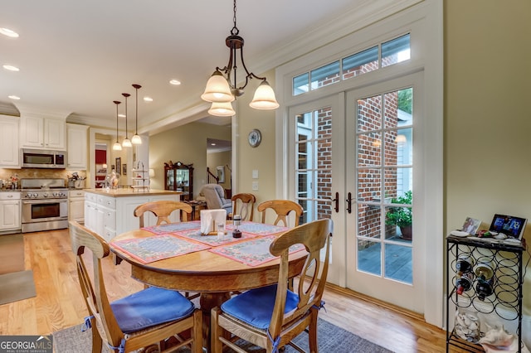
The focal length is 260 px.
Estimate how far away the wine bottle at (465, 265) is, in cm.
171.4
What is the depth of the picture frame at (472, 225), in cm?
173.9
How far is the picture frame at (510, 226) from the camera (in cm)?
162.0
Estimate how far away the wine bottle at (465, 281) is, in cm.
167.2
